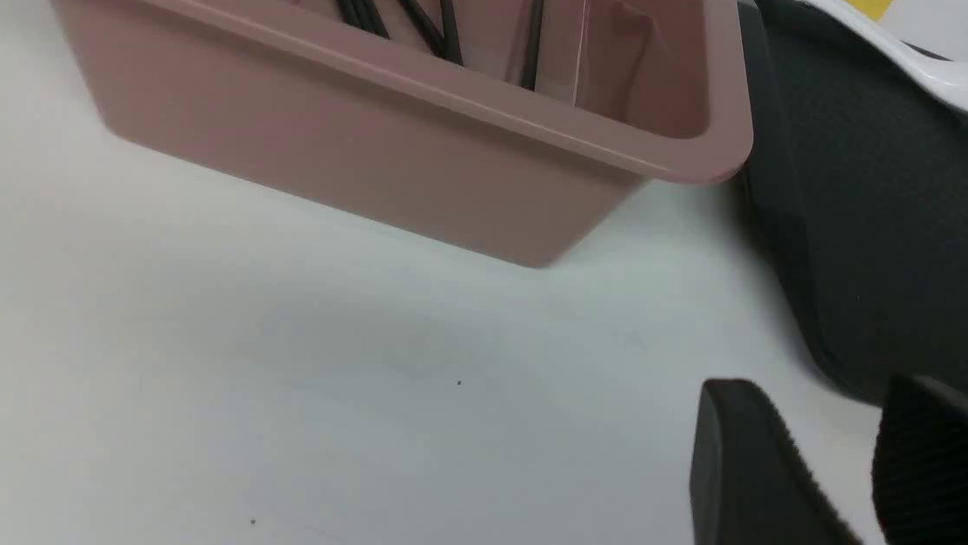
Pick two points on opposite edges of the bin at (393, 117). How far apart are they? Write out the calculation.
True size ≈ 20.7 cm
Edges: (90, 92), (745, 92)
Size in pixels = 745 - 90 = 655 px
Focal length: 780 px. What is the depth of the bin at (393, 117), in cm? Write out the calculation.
Distance = focal length × true size / size in pixels = 780 × 20.7 / 655 = 24.7 cm
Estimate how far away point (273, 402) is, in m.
0.229
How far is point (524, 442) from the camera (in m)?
0.249
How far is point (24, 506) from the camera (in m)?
0.189
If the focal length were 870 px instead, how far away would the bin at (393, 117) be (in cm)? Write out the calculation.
Distance = focal length × true size / size in pixels = 870 × 20.7 / 655 = 27.5 cm
